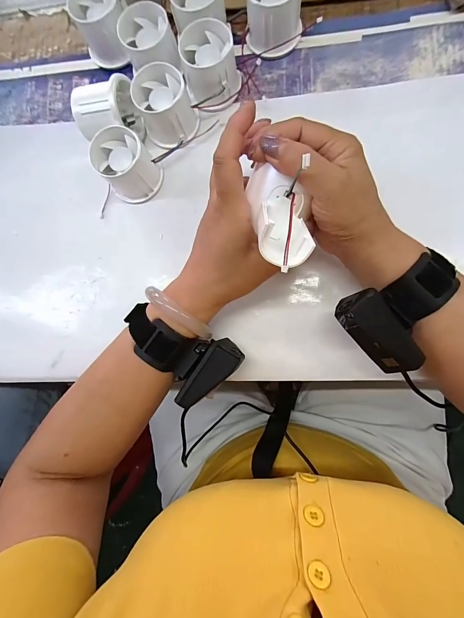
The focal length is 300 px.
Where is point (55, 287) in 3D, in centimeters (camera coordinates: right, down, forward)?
(-19.3, -2.4, 33.4)

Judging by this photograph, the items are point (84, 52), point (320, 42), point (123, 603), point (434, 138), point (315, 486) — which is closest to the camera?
point (123, 603)

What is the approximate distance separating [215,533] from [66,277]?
0.283 meters

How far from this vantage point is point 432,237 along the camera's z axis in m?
0.293

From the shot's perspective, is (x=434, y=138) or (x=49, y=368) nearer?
(x=434, y=138)

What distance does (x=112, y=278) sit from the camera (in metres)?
0.335

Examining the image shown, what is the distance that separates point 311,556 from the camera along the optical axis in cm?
18.2

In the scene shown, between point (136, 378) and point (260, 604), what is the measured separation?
0.547ft

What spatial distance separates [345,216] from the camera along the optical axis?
21.0cm

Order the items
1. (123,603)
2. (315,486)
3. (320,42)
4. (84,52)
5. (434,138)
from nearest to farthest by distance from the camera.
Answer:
(123,603) → (315,486) → (434,138) → (320,42) → (84,52)

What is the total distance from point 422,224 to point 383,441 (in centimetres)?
27.0

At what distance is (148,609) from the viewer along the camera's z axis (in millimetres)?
167

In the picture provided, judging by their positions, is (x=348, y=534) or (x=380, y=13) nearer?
(x=348, y=534)

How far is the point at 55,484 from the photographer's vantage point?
244mm

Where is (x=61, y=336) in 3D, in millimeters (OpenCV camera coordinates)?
(-183, 30, 329)

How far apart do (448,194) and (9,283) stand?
18.30 inches

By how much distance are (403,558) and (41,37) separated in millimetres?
603

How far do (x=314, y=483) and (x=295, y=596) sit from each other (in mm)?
69

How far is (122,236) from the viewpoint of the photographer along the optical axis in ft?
1.091

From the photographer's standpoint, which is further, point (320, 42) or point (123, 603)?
point (320, 42)

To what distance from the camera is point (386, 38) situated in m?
0.307

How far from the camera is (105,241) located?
1.095 feet

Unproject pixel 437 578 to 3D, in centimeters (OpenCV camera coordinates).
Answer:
(10.9, 14.3, 16.1)
